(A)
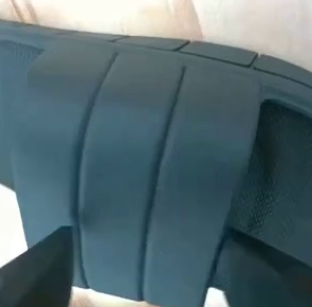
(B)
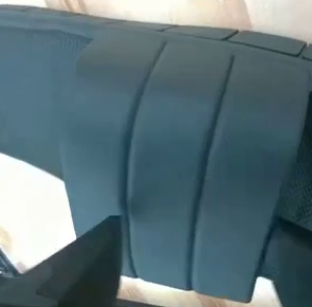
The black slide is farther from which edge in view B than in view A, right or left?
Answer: Left
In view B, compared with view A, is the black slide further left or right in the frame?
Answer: Right
